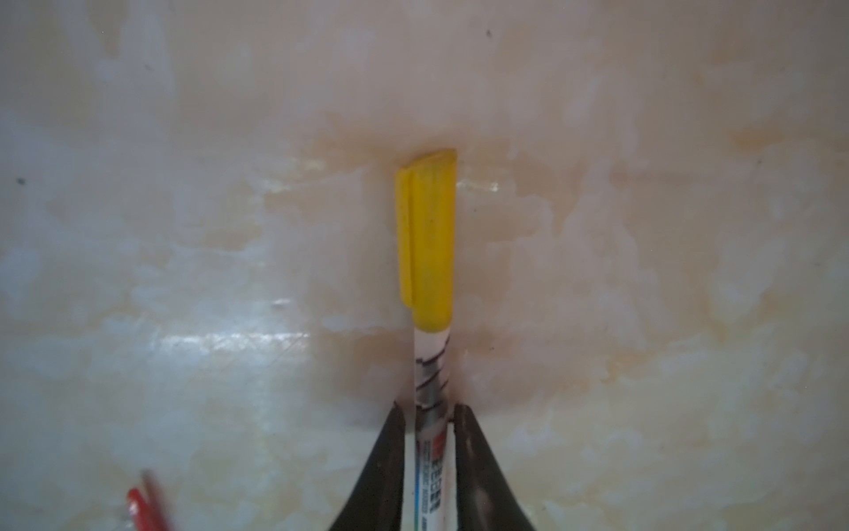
In the eye-in-hand camera, the up/down gap between the gripper's aim and the yellow cap is 0.05 m up.
